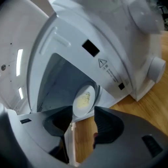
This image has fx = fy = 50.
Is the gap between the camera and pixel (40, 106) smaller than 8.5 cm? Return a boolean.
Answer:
false
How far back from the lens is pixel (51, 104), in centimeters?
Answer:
24.4 cm
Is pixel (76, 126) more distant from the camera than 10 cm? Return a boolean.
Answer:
true
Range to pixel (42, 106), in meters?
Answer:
0.198 m
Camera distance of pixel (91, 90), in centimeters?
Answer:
21.0 cm
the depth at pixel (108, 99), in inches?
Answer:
5.9 in
